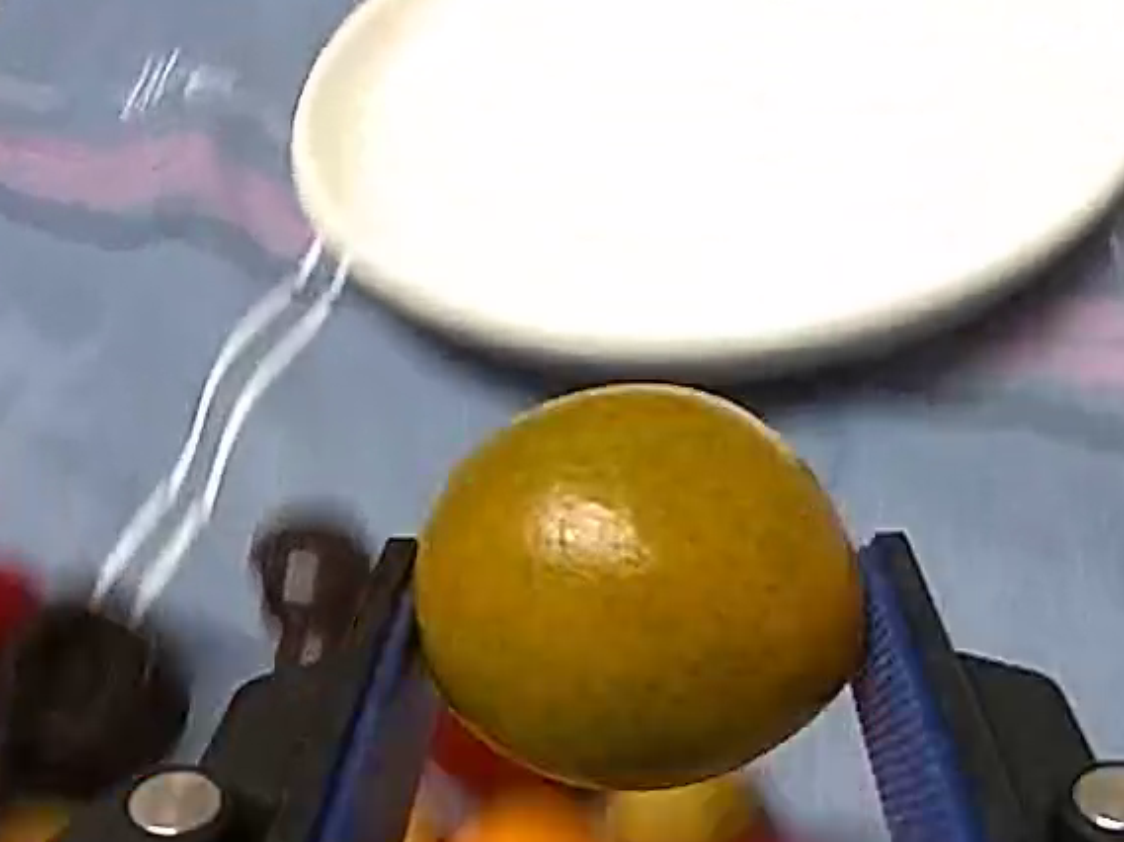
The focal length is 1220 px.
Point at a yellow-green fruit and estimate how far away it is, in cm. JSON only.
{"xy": [642, 599], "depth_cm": 9.5}
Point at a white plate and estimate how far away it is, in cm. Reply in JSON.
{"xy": [773, 109], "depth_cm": 37.1}
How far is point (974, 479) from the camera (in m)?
0.259
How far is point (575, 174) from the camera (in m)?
0.361
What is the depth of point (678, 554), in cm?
9.6
